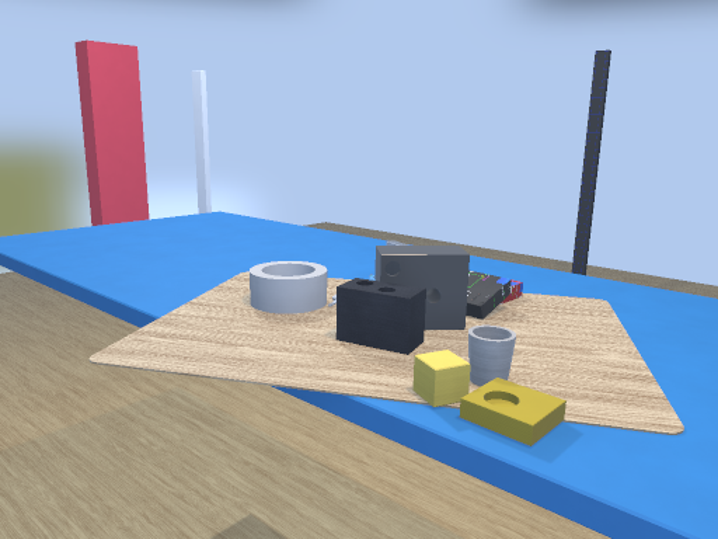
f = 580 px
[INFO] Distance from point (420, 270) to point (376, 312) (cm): 9 centimetres
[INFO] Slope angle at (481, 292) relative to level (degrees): 19 degrees
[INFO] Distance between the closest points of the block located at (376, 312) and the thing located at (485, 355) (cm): 8 centimetres
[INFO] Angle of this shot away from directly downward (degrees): 76 degrees
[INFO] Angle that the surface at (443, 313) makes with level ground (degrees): 90 degrees
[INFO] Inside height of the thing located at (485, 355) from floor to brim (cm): 5 centimetres
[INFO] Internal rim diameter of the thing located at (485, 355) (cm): 4 centimetres
